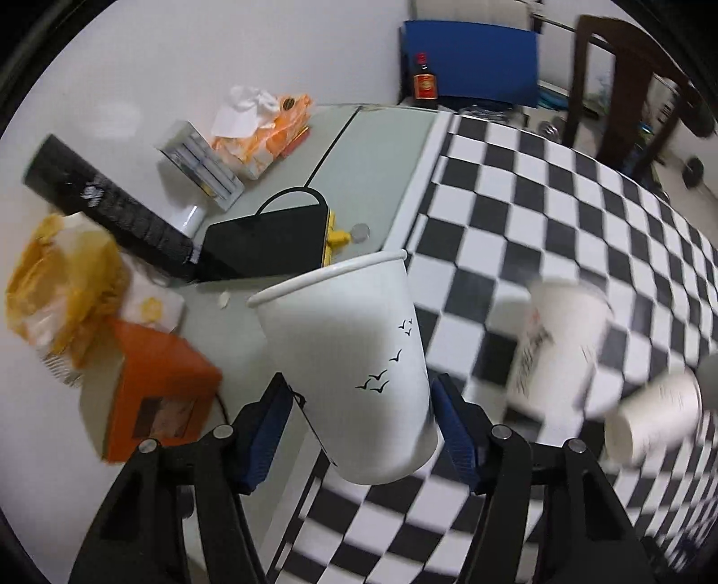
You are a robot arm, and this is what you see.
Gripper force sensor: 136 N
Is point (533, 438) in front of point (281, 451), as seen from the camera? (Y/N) Y
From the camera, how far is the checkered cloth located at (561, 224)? The camera is 23.2 centimetres from the checkered cloth located at (561, 224).
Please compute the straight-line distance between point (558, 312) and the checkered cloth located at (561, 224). That's roughly 14.1 centimetres.
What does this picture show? A gripper is holding a white cup with small black bird designs near a black-and-white checkered surface.
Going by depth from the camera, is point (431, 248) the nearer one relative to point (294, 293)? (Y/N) N
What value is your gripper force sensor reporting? It is reporting 136 N.
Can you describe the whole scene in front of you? My gripper holds a white cup decorated with black birds, and two more pale cups are on a black-and-white checkered surface, one upright and one on its side. To the left, a pale surface holds a black cylinder, a dark box-like object, an orange box and some crumpled wrappers. In the background there is a small dark bottle with a red cap, a blue panel and a dark wooden chair.
